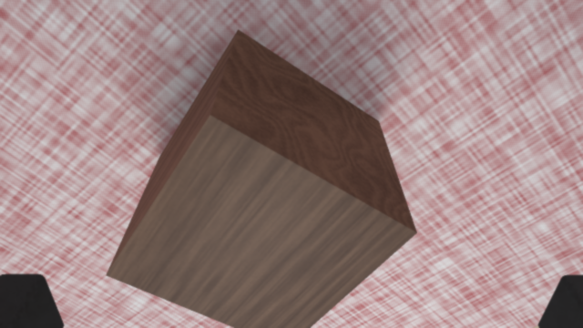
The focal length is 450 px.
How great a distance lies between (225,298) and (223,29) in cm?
7.5

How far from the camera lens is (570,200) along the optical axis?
0.543 ft

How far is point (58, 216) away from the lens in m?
0.170

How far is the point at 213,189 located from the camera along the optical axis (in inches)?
3.74

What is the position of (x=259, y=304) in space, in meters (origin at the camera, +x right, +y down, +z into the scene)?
(-0.008, 0.037, 0.116)

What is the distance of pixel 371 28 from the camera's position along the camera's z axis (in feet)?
0.426

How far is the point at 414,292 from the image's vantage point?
19.4 centimetres

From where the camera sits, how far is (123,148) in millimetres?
153

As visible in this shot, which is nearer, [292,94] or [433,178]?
[292,94]

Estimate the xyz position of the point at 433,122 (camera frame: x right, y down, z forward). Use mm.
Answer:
(47, -14, 147)

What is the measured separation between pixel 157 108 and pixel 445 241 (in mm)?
120

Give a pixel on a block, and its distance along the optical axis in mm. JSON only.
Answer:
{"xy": [265, 199], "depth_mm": 97}

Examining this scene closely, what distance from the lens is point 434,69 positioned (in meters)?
0.137

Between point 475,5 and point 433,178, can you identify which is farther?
point 433,178

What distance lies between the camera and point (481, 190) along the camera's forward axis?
163 mm

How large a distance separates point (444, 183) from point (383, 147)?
0.043m

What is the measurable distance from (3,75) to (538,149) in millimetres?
176
